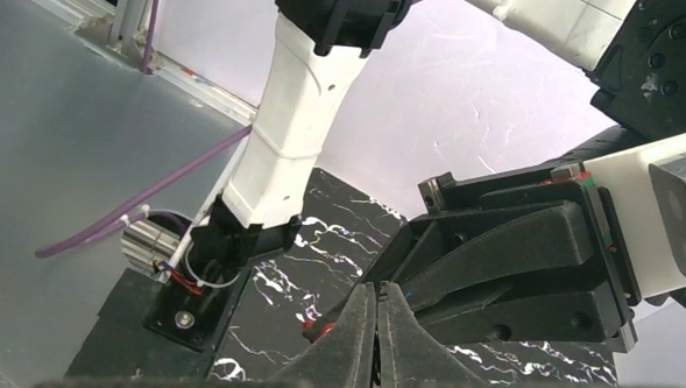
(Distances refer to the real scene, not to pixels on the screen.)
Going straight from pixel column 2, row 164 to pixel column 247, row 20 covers 36 centimeters.
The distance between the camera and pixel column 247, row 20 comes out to 74 centimeters.
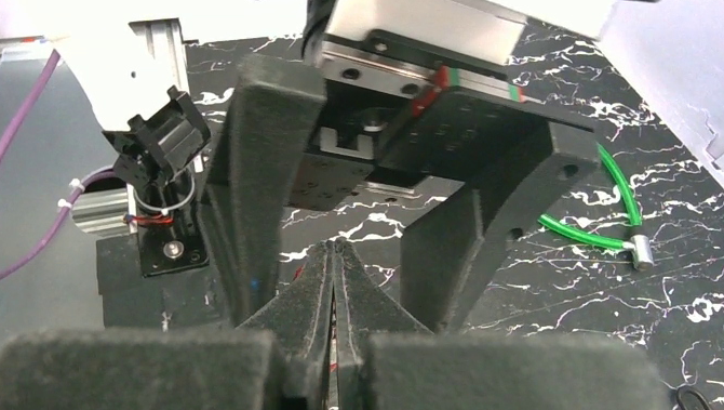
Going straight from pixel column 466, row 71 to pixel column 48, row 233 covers 50 centimeters.
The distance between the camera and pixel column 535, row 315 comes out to 53 centimeters.
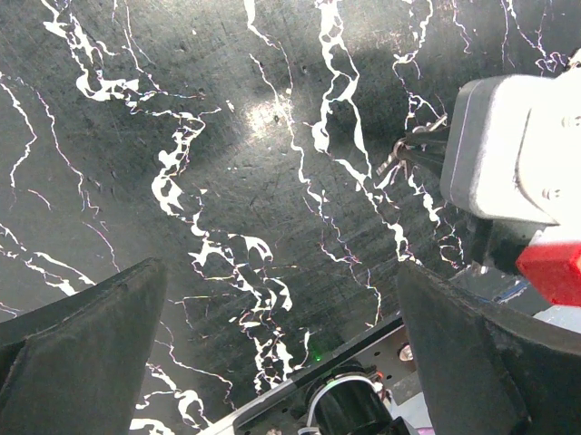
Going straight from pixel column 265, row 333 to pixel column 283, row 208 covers 11 centimeters.
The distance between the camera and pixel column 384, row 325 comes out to 37 centimeters.
